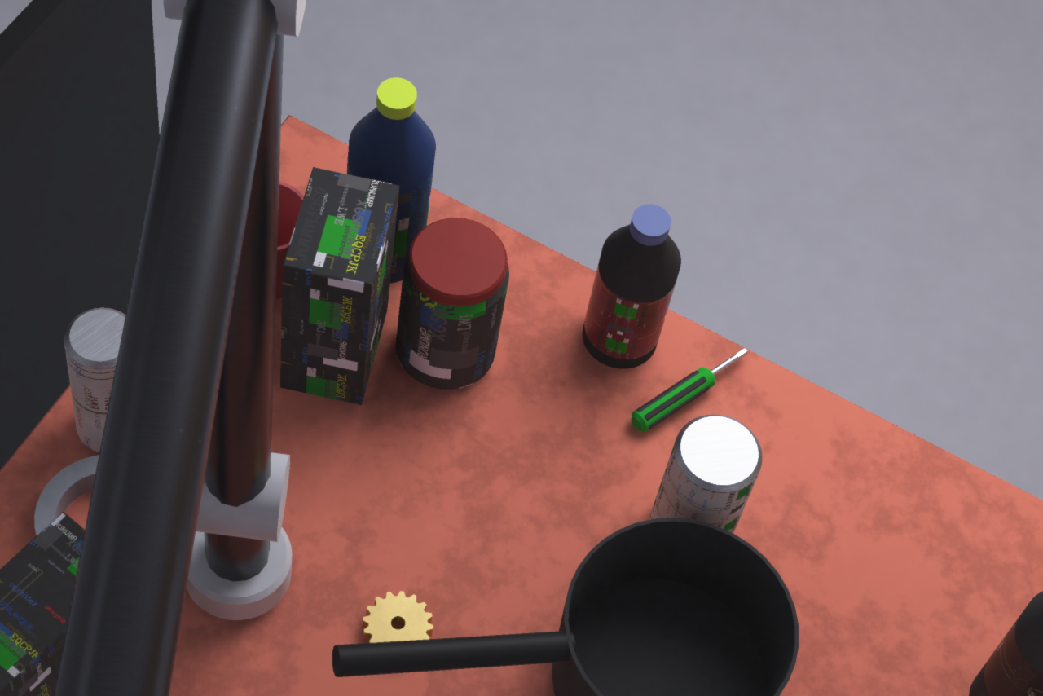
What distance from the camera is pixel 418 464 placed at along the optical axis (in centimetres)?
165.5

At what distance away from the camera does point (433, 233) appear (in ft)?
5.283

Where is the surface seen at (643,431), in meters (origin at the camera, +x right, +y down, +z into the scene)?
(0.098, 0.067, 1.687)

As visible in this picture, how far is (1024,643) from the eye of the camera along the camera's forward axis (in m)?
1.486

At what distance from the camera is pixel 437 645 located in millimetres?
1453

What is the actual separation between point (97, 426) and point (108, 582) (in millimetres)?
725

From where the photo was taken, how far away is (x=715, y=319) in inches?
101.20

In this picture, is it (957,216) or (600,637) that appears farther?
(957,216)

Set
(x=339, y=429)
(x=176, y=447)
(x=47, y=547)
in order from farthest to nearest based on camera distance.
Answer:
1. (x=339, y=429)
2. (x=47, y=547)
3. (x=176, y=447)

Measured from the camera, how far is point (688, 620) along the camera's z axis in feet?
5.262

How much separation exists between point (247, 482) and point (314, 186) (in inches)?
10.23

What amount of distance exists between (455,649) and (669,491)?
22.3 centimetres

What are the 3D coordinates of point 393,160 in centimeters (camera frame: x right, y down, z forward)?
(-9.9, -14.4, 161.3)

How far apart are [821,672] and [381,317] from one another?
44.4 centimetres

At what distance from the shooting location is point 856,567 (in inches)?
64.91

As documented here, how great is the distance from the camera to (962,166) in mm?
2741
